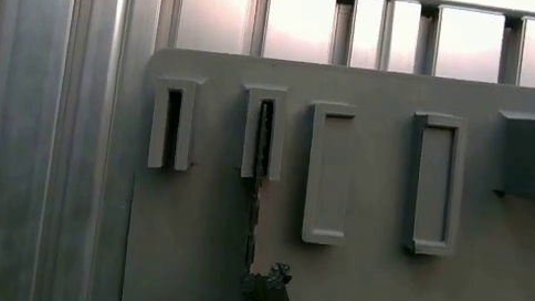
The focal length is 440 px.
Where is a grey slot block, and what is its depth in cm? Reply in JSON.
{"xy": [331, 174], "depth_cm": 18.5}
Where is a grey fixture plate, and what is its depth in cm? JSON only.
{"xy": [504, 270], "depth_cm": 19.3}
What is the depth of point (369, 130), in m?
0.194
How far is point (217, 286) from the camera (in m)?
0.193
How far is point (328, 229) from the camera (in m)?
0.183
